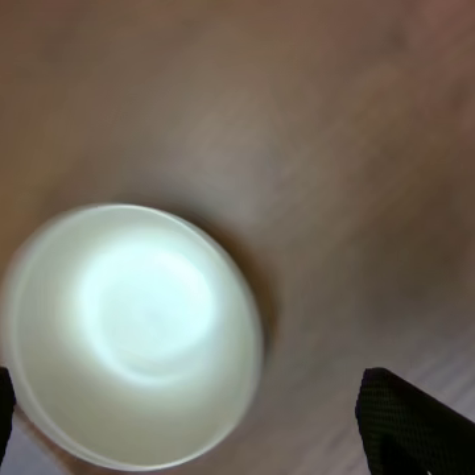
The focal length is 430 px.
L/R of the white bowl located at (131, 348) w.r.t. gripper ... left
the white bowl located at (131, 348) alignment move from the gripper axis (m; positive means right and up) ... [-0.038, -0.150]
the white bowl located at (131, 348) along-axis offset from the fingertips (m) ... 0.198
